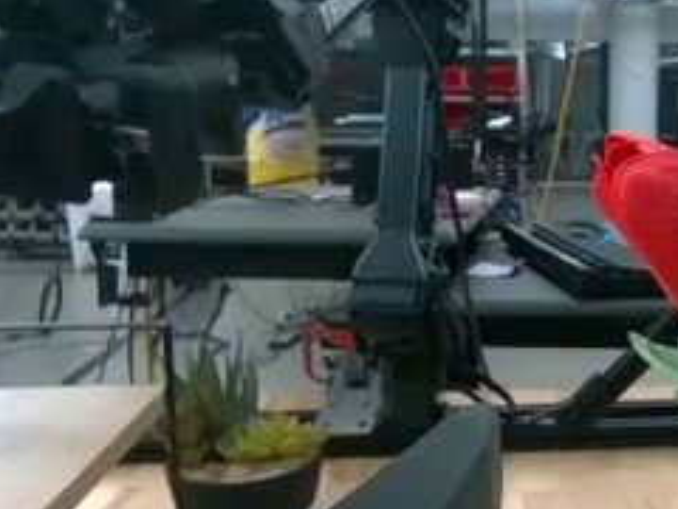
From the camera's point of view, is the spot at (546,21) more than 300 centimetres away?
yes
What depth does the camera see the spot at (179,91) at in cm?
Its depth is about 41.9 centimetres.
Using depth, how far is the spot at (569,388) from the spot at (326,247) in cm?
It's about 37.6 centimetres.
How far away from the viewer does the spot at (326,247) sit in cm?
The camera is 108.7 centimetres from the spot at (326,247).
